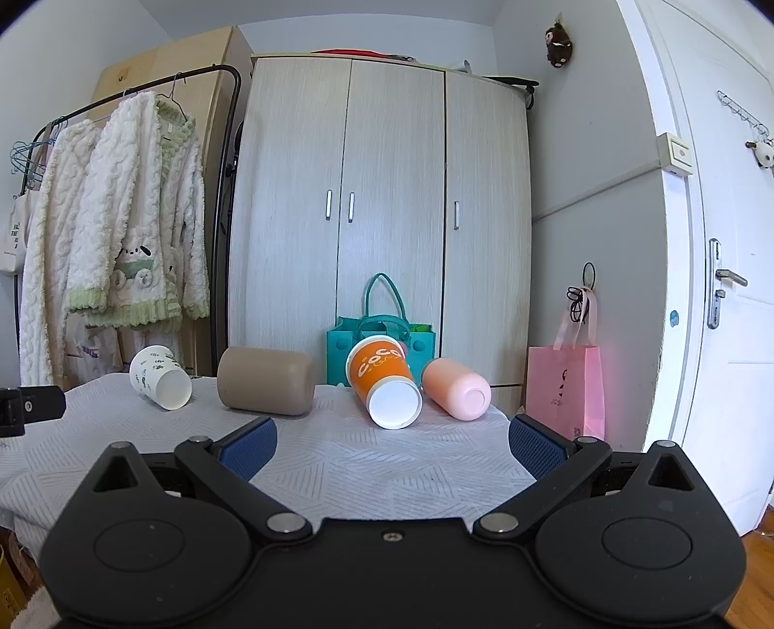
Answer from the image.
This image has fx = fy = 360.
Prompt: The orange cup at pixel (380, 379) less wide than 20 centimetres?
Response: yes

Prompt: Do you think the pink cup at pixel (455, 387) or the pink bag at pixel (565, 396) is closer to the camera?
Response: the pink cup

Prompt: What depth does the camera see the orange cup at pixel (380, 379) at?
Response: 40.4 centimetres

